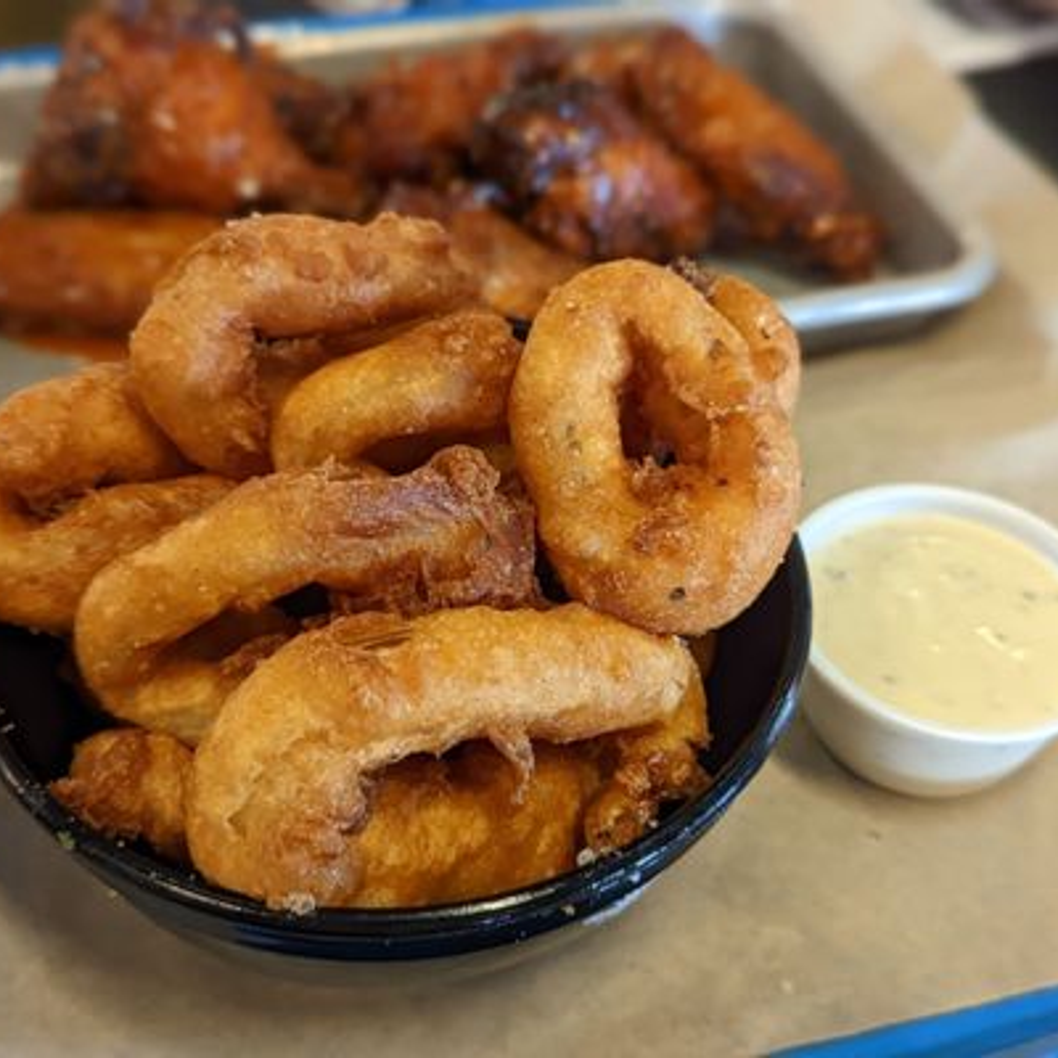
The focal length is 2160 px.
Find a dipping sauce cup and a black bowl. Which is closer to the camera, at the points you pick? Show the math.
Dipping sauce cup: at (953, 636), depth ≈ 46.5 cm
Black bowl: at (210, 913), depth ≈ 35.9 cm
Depths: 35.9 < 46.5
Closer: black bowl
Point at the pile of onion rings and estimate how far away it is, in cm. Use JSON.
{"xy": [387, 556], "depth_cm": 37.6}
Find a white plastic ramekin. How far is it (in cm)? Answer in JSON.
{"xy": [935, 741], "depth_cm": 43.7}
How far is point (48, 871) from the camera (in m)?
0.44
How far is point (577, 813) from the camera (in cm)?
38.4
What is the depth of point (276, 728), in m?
0.36
